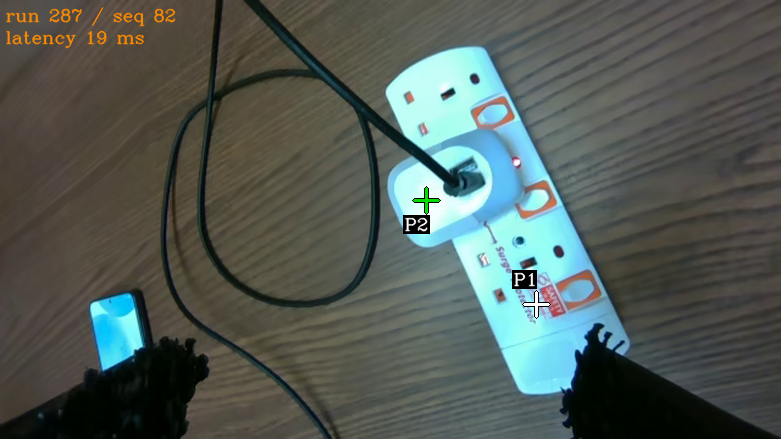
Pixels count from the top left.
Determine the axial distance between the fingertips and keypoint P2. around 12.3cm
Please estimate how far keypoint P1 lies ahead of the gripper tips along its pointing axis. around 10.9cm
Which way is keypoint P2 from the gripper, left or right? right
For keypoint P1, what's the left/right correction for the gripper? right by 8.2cm
